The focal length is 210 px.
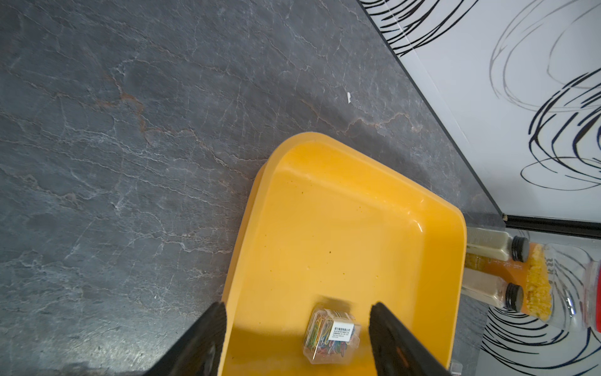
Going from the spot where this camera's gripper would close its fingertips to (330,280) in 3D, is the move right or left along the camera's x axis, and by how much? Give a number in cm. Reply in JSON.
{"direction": "right", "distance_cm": 4.2}

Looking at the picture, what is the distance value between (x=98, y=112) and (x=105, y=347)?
175 millimetres

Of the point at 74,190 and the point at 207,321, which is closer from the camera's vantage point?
the point at 207,321

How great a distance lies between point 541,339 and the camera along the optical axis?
0.512m

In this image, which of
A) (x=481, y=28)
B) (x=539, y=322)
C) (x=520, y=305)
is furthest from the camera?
(x=539, y=322)

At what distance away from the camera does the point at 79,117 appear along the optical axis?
15.8cm

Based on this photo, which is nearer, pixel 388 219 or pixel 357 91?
pixel 357 91

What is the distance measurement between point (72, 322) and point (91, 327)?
12 millimetres

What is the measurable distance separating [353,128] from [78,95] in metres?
0.284

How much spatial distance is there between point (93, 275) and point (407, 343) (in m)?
0.219

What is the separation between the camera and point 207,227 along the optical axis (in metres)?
0.205

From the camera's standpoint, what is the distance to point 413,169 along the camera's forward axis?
1.237 feet

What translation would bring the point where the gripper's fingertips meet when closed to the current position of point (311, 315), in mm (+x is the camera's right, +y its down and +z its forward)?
(16, 95, 165)

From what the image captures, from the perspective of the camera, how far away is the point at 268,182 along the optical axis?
0.522 feet

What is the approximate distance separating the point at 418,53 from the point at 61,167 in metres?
0.484

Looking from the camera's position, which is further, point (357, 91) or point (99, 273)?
point (357, 91)

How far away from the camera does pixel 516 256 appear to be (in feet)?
1.224

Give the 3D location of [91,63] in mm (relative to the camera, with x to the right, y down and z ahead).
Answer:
(-159, -92, 161)

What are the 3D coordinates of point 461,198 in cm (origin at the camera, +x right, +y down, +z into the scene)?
(36.7, 1.7, 47.2)

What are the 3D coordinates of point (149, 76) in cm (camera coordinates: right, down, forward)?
(-12.8, -9.1, 17.9)

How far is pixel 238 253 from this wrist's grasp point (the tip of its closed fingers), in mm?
75

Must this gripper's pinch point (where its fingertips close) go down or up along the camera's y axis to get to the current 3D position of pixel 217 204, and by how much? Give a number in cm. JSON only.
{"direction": "up", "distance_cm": 3.7}

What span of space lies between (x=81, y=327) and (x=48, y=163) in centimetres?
11.8

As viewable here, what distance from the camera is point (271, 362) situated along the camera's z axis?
23.2 centimetres

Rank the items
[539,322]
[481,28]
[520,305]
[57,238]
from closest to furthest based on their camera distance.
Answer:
[57,238]
[481,28]
[520,305]
[539,322]

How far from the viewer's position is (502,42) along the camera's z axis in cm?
30.5

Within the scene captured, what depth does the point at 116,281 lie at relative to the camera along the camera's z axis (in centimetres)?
17.1
